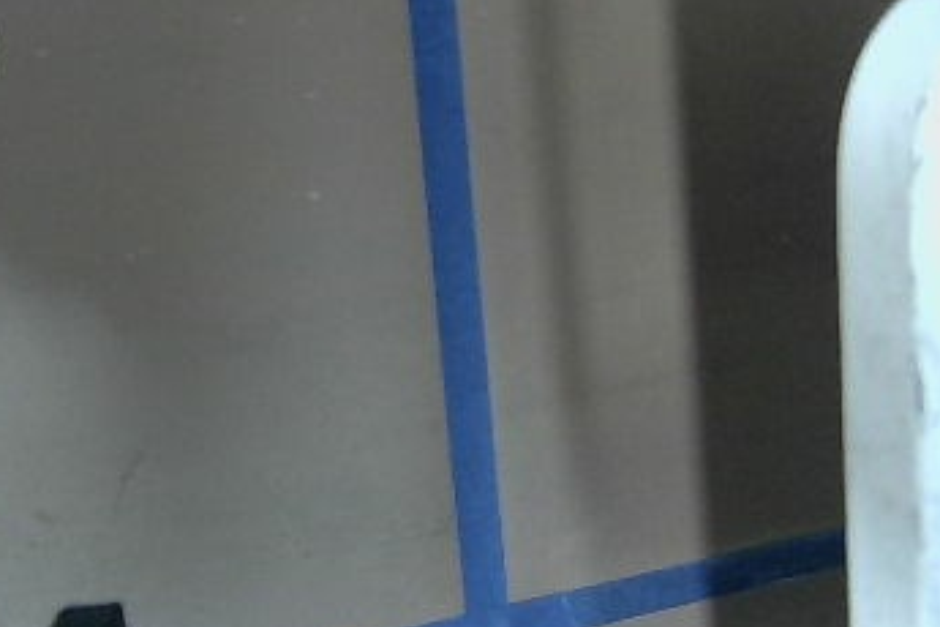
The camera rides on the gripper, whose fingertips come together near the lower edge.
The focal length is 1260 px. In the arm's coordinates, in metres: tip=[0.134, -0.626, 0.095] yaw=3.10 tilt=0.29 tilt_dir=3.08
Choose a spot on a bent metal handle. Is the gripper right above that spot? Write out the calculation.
Bent metal handle: pixel (919, 333)
Going straight down, the gripper lands at: (331, 404)
Gap right in the picture ~ 0.034 m
Gap up in the picture ~ 0.042 m
Picture right, in the arm's axes = (cos(yaw), sin(yaw)) = (cos(3.10), sin(3.10)) = (-0.999, 0.042)
Picture up, in the arm's axes = (-sin(yaw), cos(yaw)) = (-0.042, -0.999)
Move = gap right * picture right + gap up * picture up = 0.034 * (-0.999, 0.042) + 0.042 * (-0.042, -0.999) = (-0.036, -0.041) m
Goal = tip + move = (0.134, -0.626) + (-0.036, -0.041) = (0.098, -0.667) m
Distance to move = sqrt((-0.036)**2 + (-0.041)**2) = 0.055 m
Lined up (within 0.02 m)? 0.055 >= 0.02, so no
